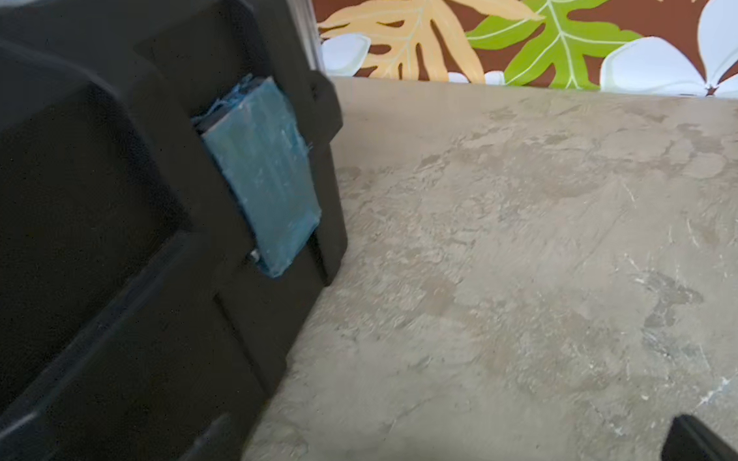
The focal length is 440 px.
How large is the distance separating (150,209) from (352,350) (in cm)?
13.9

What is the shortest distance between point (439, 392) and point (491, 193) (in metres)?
0.157

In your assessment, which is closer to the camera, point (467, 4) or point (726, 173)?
point (726, 173)

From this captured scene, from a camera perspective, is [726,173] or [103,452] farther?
[726,173]

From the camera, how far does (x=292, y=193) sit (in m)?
0.208

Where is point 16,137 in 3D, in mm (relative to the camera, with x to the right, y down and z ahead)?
(-79, -21, 118)

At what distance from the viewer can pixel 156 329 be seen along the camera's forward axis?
0.514 ft

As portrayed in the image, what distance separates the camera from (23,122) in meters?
0.119

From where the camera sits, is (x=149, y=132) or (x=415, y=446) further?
(x=415, y=446)

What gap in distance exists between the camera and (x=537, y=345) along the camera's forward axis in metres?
0.232

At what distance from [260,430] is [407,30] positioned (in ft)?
1.369

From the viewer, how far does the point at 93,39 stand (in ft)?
0.458

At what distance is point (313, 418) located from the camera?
0.234 m

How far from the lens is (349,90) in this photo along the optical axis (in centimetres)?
49.7

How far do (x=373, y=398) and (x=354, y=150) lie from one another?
8.93 inches

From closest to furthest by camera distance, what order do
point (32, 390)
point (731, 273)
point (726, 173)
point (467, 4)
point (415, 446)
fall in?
point (32, 390) → point (415, 446) → point (731, 273) → point (726, 173) → point (467, 4)

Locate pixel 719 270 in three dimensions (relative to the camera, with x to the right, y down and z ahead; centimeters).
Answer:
(21.7, 2.5, 23.7)

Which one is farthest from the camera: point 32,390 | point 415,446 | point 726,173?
point 726,173

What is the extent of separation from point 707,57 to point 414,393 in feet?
1.422

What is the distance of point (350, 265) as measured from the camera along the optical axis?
305 mm

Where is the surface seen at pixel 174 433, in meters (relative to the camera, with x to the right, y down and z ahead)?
(-0.065, 0.066, 0.177)

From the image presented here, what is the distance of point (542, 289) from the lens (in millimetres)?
257

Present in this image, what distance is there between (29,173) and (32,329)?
0.036 metres
